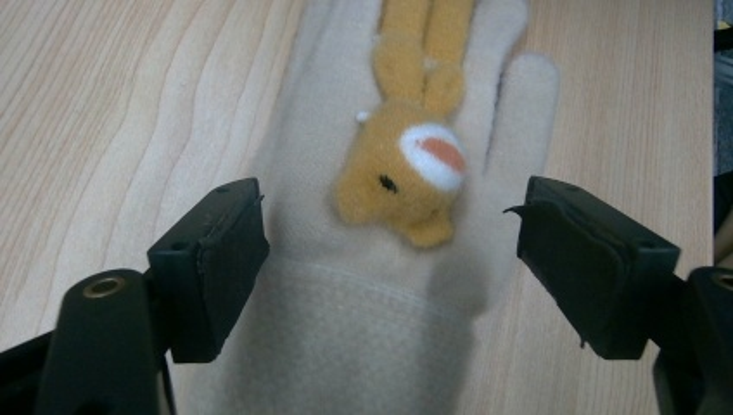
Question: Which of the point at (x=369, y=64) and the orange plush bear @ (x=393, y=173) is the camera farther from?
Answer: The point at (x=369, y=64)

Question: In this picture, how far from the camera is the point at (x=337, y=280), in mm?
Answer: Roughly 103 mm

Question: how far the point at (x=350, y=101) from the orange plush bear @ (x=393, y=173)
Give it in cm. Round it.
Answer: Roughly 4 cm

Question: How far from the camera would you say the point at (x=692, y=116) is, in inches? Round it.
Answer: Roughly 7 in

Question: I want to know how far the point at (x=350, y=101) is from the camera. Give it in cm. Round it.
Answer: Roughly 13 cm

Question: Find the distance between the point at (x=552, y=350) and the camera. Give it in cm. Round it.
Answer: Roughly 14 cm

